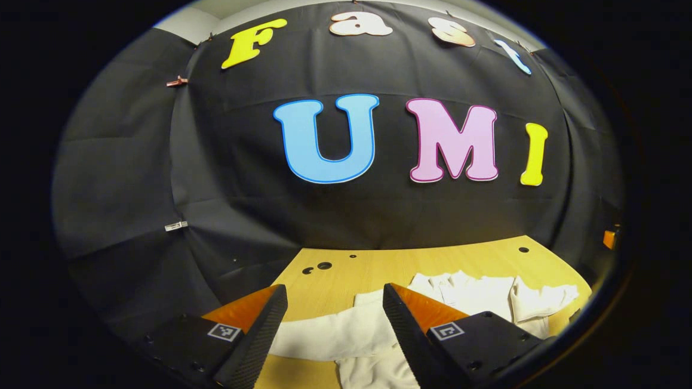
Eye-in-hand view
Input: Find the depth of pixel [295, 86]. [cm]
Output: 53.2 cm
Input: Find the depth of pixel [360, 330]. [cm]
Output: 33.1 cm
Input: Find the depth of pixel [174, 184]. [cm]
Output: 54.3 cm
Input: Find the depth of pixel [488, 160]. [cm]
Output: 53.9 cm
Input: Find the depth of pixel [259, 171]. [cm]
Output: 65.6 cm
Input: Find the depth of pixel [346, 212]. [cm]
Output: 69.3 cm
